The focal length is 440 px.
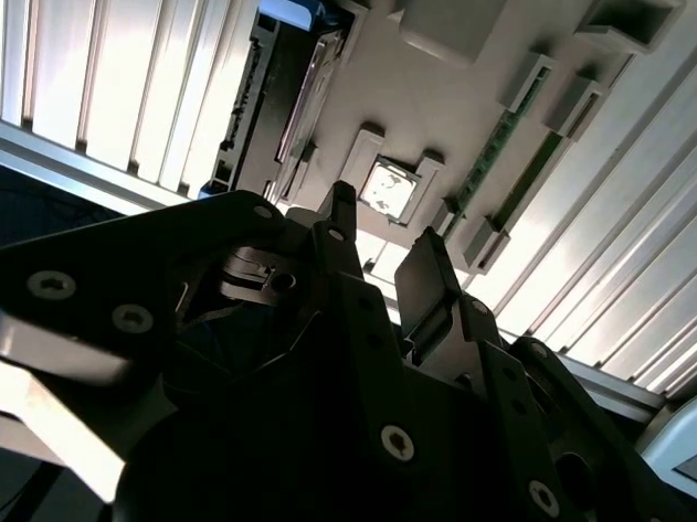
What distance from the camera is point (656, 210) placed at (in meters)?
0.33

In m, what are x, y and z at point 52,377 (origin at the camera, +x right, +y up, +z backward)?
(-0.044, -0.018, -0.065)

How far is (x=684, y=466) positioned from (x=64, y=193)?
1.48 meters

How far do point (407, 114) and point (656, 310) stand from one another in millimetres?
279

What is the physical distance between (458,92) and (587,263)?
180 mm

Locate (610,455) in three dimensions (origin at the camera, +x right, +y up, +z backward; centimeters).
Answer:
(5.8, -4.3, -9.6)

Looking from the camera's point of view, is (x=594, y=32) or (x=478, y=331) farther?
(x=594, y=32)

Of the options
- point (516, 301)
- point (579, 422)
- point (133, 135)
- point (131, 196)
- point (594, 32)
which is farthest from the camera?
point (516, 301)

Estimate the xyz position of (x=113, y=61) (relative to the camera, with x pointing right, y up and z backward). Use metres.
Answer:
(-0.161, 0.137, -0.297)

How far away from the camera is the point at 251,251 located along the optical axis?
10.6cm

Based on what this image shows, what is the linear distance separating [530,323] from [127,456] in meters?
0.38

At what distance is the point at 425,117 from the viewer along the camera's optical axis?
297mm

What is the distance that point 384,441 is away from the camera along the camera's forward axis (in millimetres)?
63

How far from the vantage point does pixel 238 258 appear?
10.7 cm

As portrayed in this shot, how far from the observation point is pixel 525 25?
10.55 inches

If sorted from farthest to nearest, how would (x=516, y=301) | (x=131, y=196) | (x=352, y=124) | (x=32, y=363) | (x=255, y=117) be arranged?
(x=516, y=301)
(x=131, y=196)
(x=352, y=124)
(x=255, y=117)
(x=32, y=363)

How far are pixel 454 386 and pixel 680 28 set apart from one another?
1.021 ft

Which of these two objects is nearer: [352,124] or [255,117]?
[255,117]

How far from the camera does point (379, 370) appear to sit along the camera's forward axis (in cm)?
7.5

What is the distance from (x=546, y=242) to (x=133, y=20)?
338 millimetres

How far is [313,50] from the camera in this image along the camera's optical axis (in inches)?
5.70

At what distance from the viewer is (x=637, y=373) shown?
411 millimetres
